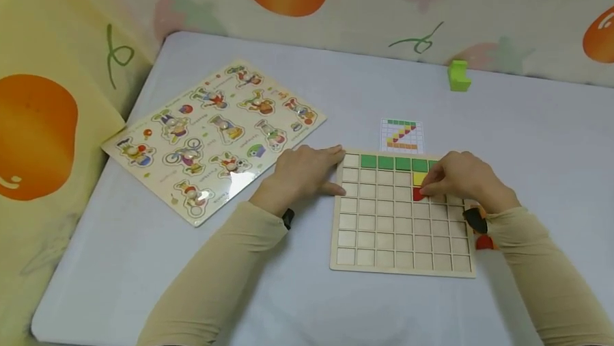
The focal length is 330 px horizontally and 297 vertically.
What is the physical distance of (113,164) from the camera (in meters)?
0.563

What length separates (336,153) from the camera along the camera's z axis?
54.9cm

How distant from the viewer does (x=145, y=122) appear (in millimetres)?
595

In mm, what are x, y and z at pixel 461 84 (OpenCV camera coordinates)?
(300, -192, 614)

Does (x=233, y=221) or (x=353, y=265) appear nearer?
(x=233, y=221)

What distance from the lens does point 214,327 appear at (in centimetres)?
35.9

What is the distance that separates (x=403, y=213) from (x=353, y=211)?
0.264 ft

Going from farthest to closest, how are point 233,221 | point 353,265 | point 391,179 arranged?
point 391,179 > point 353,265 > point 233,221

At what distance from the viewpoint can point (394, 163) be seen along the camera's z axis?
554 millimetres

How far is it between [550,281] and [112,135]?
0.659 m

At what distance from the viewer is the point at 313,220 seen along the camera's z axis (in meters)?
0.511

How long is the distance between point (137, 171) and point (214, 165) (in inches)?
4.56

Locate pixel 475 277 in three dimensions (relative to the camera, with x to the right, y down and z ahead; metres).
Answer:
(0.256, 0.178, 0.471)

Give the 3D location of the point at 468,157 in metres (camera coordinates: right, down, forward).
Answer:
(0.236, -0.025, 0.456)

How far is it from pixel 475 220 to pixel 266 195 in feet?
1.013

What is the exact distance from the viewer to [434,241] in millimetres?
489

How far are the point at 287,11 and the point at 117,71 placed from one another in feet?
1.020

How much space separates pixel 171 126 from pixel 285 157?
232mm

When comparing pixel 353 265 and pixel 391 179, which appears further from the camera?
pixel 391 179

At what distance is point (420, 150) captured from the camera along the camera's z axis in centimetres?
57.1

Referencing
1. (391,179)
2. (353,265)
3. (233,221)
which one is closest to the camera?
(233,221)

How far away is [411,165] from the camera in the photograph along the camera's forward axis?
553 mm
